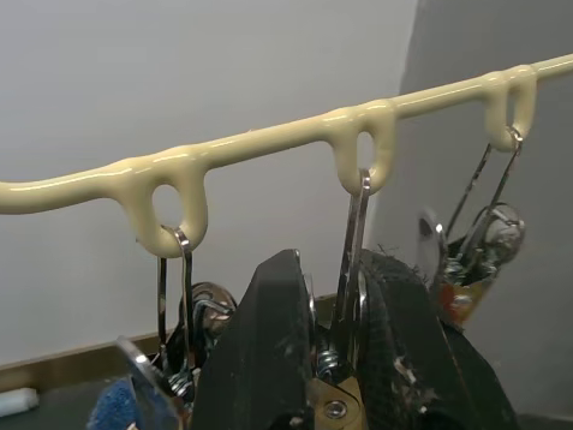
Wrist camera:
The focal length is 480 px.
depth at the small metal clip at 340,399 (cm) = 9.5
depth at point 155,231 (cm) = 9.6
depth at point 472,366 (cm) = 6.6
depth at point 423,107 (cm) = 11.5
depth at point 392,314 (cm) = 7.3
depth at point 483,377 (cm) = 6.5
